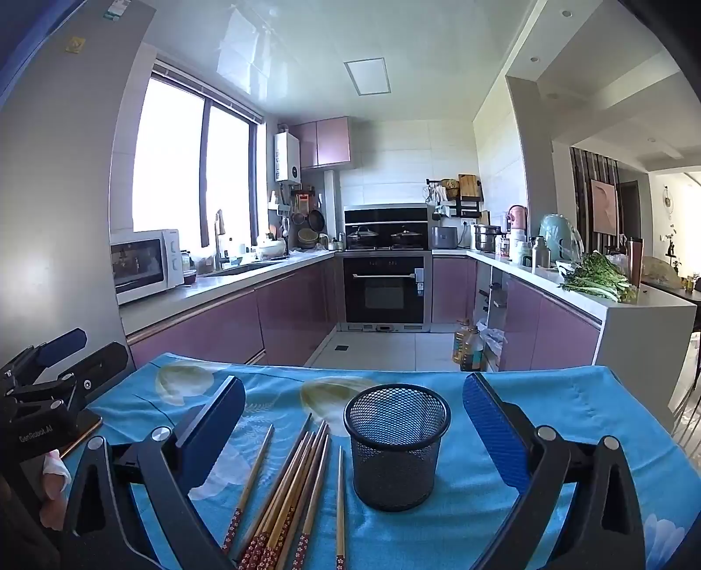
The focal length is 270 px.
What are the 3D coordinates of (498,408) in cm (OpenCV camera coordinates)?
(5.0, 3.6, 7.6)

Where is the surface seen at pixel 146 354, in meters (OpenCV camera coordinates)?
(-0.588, 0.147, 0.595)

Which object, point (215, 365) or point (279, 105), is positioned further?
point (279, 105)

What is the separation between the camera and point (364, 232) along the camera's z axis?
102.75 inches

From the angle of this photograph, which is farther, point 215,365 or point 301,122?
point 301,122

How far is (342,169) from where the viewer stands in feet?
9.25

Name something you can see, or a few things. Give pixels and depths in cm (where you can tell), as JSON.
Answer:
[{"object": "oven", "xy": [384, 287], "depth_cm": 251.2}, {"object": "chopsticks", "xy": [294, 491], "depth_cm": 21.4}, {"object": "microwave", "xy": [145, 263], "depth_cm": 77.6}, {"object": "cloth", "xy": [548, 395], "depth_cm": 31.4}, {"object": "cup", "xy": [397, 443]}]

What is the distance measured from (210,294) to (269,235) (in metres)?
1.56

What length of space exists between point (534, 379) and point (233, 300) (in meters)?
1.07

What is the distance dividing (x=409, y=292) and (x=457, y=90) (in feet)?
6.53

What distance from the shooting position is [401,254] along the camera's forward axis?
239.3cm

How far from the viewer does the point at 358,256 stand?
8.169ft

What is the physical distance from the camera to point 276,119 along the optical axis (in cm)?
227.2

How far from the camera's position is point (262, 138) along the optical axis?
2.16 metres

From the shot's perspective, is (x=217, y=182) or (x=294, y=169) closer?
(x=217, y=182)

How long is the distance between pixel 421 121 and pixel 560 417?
318.1 centimetres

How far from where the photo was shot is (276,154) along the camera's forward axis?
2.32 meters

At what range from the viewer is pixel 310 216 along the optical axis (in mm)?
2894
